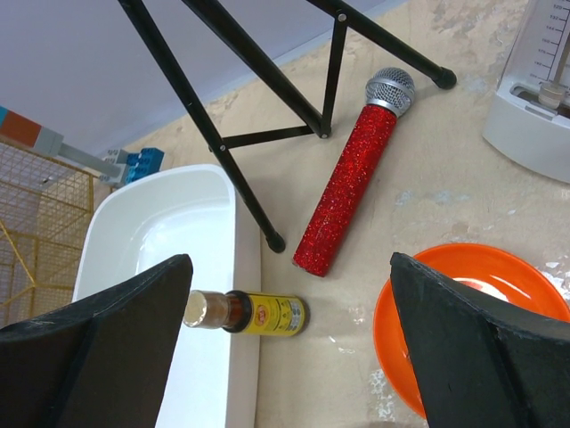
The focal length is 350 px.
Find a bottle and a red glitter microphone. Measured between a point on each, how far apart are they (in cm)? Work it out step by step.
Bottle: pixel (236, 311), depth ~ 28.2 cm
Red glitter microphone: pixel (390, 89), depth ~ 34.7 cm
Offset in the image plane ~ 24.8 cm
Depth offset = 34.7 - 28.2 = 6.5 cm
Total distance = sqrt(offset in the image plane**2 + depth offset**2) = sqrt(24.8**2 + 6.5**2) = 25.6 cm
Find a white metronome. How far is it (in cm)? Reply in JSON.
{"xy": [527, 127], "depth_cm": 26.5}
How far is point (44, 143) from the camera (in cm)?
45.9
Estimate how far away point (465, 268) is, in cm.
30.5
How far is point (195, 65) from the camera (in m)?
0.535
